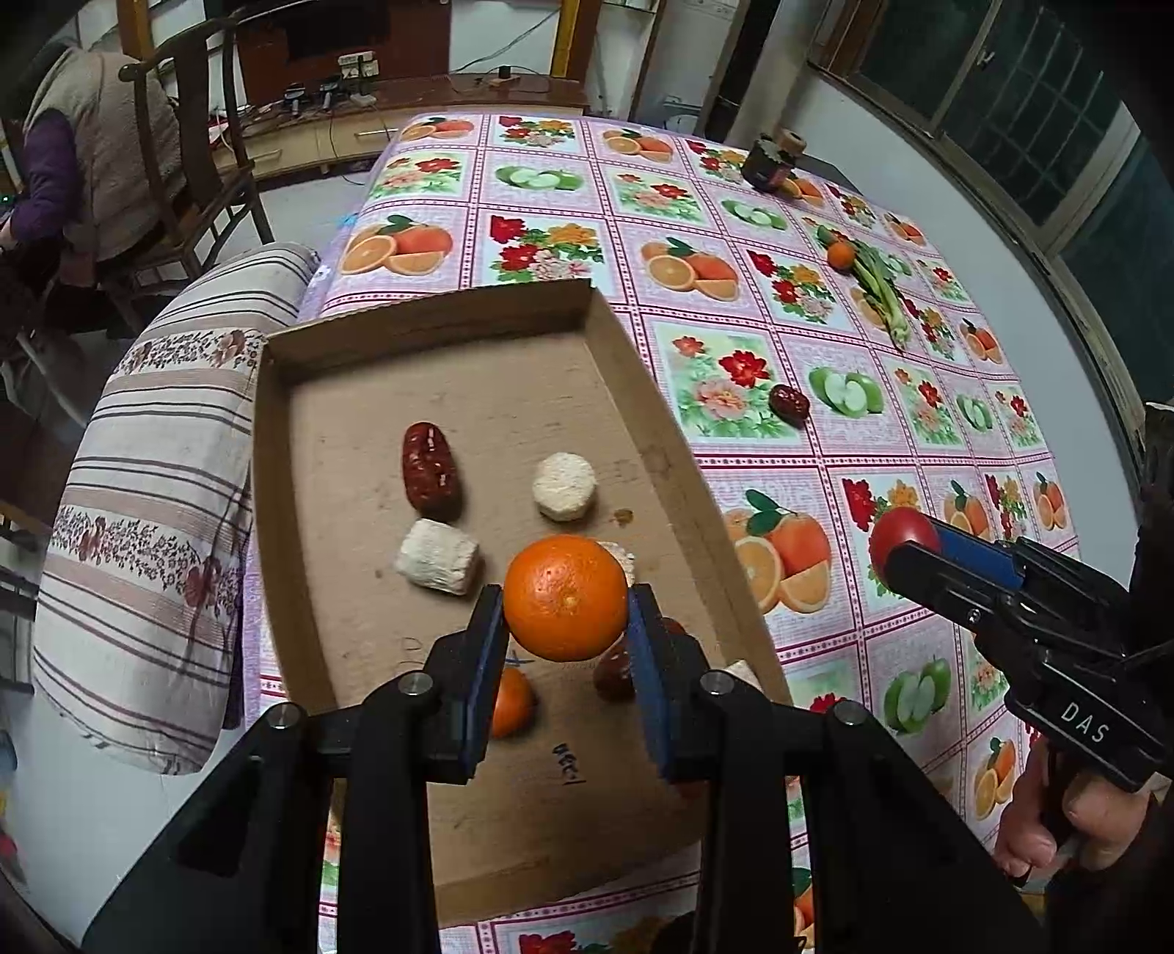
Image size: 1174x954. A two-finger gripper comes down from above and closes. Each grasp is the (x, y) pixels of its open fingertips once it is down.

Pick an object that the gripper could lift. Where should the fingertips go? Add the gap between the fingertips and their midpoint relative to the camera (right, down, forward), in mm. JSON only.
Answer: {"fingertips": [[385, 482], [474, 467]], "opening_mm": 47, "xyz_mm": [-69, -3, 224]}

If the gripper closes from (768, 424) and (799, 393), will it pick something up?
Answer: Yes

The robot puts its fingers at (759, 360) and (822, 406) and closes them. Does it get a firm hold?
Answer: No

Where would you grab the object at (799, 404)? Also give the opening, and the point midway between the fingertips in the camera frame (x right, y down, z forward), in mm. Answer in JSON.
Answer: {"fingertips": [[751, 382], [817, 431]], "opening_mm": 61, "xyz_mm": [157, -53, 294]}

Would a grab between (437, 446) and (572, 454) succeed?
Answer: No

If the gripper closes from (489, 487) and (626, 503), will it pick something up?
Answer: Yes

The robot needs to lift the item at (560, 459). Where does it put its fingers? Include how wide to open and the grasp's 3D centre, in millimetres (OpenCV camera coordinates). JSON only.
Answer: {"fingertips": [[514, 474], [605, 516]], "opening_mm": 52, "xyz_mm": [-3, 7, 233]}

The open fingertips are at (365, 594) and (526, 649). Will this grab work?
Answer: No

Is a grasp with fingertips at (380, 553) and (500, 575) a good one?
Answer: Yes

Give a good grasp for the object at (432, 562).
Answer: [[387, 545], [496, 582]]

